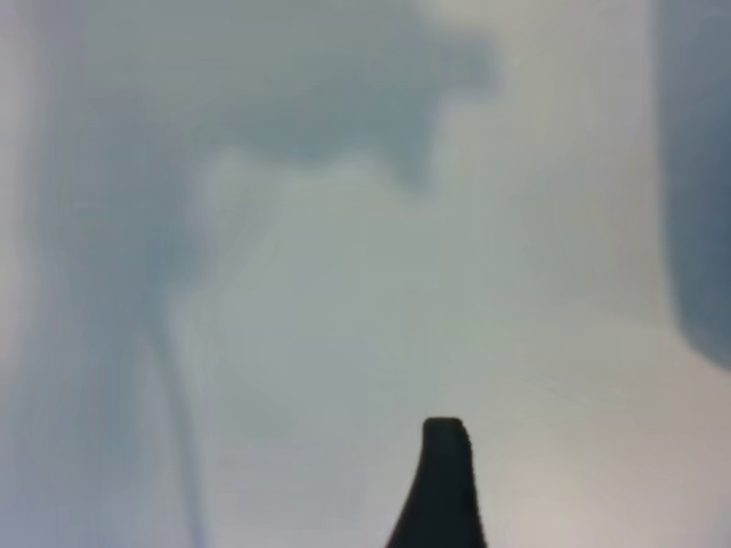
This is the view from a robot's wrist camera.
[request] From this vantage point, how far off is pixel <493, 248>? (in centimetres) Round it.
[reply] 21 cm
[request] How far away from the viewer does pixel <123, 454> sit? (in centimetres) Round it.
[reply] 21 cm
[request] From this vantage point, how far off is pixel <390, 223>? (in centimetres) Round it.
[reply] 21 cm
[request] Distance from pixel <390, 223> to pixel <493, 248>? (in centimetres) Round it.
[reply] 4 cm
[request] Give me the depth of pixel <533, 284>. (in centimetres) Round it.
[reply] 21 cm
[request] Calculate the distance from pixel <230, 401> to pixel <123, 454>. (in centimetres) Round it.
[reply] 4 cm
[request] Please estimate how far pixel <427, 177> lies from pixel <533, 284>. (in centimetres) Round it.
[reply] 5 cm
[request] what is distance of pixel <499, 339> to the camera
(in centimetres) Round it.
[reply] 21 cm
